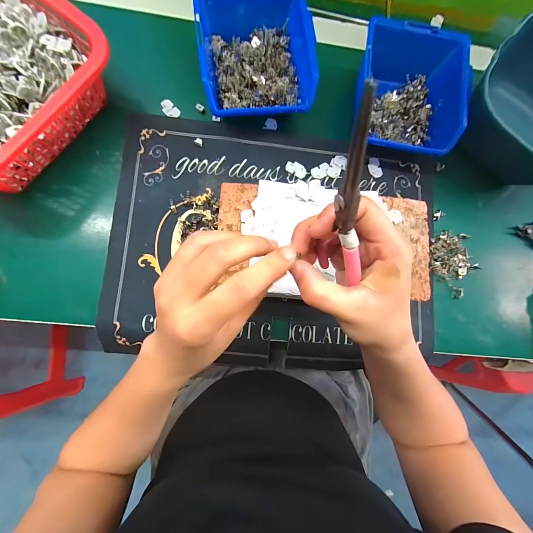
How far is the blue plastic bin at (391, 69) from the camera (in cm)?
30.4
